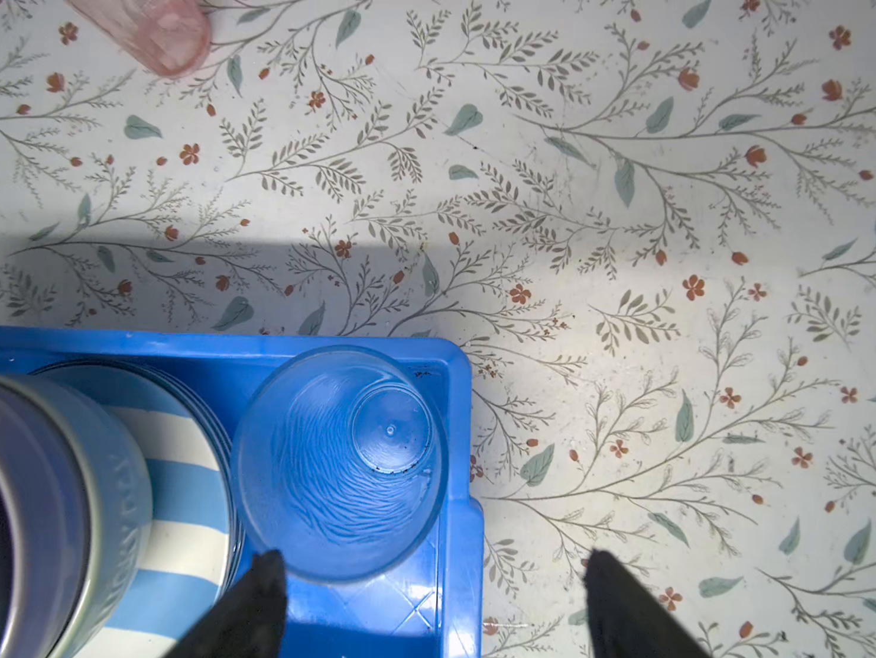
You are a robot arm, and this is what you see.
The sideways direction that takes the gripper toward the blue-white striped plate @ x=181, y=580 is left.
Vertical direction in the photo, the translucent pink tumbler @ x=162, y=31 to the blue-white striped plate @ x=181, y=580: down.
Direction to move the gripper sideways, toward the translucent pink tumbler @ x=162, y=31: left.
